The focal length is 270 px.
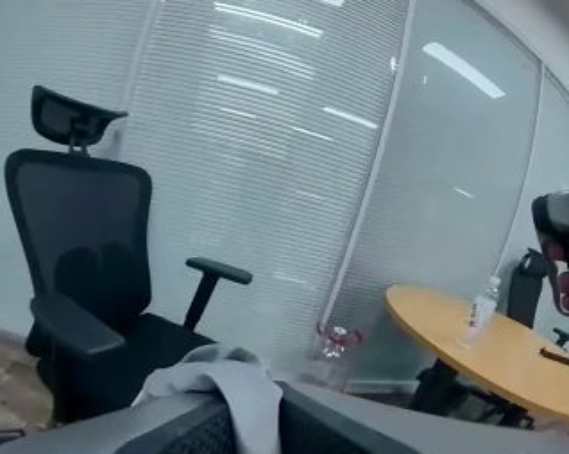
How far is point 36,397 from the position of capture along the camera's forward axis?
73.0cm

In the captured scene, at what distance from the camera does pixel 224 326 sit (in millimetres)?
1251

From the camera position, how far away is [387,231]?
4.294 ft

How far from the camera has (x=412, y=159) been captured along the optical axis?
126.3 cm

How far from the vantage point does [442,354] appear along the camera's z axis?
2.167 ft

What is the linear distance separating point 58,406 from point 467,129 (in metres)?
1.974

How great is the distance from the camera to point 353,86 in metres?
1.144

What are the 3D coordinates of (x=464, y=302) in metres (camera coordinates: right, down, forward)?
(0.967, 0.386, 1.287)

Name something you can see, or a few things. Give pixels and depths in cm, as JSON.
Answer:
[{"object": "cloth", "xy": [253, 440], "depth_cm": 7.9}]

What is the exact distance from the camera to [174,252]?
3.719ft

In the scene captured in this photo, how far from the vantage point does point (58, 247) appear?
618mm

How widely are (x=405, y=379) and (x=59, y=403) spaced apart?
73.63 inches

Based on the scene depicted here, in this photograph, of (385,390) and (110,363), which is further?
(385,390)

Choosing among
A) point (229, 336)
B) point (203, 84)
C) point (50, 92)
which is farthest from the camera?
point (229, 336)

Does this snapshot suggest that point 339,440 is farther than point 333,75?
No

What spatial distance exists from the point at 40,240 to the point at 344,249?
46.92 inches

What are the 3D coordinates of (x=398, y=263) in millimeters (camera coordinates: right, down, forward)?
(593, 184, 1359)

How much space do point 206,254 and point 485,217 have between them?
5.121ft
